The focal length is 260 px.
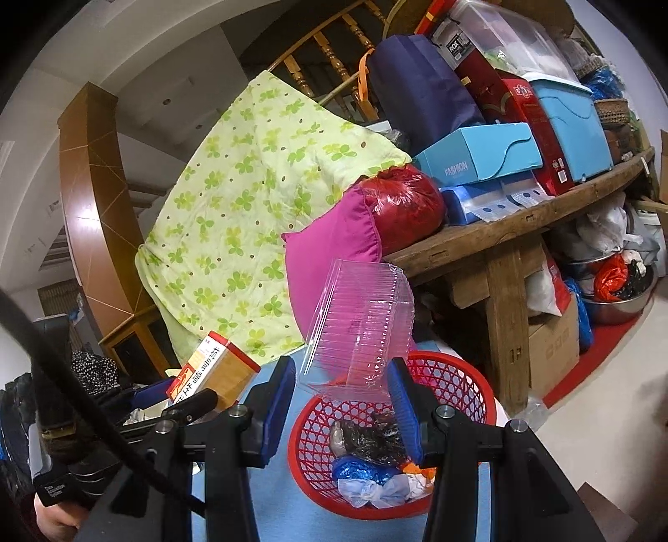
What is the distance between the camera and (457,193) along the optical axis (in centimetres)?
44.5

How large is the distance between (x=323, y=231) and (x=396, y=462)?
358 millimetres

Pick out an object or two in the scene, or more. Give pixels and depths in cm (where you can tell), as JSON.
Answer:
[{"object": "medicine box", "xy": [213, 367], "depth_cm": 18.9}, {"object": "clear plastic container", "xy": [363, 321]}, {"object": "red mesh basket", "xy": [463, 384]}, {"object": "wooden bench", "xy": [497, 234], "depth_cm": 39.8}]

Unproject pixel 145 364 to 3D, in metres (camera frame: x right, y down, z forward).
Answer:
(-1.049, 0.382, 1.074)

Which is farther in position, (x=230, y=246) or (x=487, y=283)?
(x=230, y=246)

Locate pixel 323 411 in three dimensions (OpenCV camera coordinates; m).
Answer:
(-0.020, 0.165, 0.336)

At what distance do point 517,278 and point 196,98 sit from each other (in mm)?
3415

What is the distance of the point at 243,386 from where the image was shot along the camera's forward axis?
211mm

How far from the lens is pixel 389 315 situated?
0.473 feet

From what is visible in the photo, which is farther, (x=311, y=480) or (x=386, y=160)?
(x=386, y=160)

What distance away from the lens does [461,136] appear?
0.371 metres

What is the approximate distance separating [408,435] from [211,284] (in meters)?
1.267

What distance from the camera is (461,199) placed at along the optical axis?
0.443 m

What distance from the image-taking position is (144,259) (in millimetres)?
1138

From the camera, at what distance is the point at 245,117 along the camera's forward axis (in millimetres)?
1060

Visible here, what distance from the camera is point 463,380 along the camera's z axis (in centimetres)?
28.0

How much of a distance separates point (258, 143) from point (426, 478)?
1206 mm
